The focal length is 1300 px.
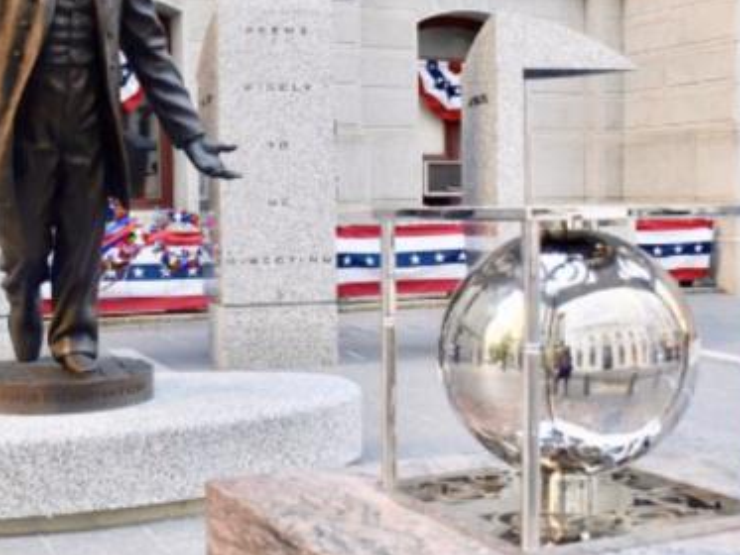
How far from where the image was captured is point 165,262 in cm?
1346

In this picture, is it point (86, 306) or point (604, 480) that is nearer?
point (604, 480)

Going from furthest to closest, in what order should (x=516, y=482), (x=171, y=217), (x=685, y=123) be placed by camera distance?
(x=685, y=123), (x=171, y=217), (x=516, y=482)

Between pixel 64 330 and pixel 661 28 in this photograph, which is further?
pixel 661 28

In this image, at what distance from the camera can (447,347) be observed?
2.21m

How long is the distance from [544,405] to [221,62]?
8.47 m

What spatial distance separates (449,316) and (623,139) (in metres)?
16.9

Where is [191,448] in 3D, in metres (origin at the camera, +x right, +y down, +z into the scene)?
(-0.77, 0.74, 5.55)

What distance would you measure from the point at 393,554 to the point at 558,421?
333 mm

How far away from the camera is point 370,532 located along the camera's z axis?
7.19ft

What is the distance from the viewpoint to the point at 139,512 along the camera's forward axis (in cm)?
552

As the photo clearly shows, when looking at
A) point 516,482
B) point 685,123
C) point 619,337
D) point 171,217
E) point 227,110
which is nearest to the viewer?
point 619,337

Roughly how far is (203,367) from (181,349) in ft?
3.53

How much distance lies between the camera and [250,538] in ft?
7.65

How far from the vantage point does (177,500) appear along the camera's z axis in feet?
18.2

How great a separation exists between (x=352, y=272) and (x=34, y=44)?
29.3ft

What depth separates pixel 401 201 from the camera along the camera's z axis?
17.4 metres

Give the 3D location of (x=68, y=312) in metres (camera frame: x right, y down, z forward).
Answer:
(-1.41, 0.16, 6.01)

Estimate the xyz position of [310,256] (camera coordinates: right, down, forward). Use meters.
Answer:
(-0.49, -0.17, 10.58)

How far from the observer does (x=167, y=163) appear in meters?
16.5

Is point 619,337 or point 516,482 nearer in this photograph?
point 619,337

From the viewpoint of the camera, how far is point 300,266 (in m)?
10.5

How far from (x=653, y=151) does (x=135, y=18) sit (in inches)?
513
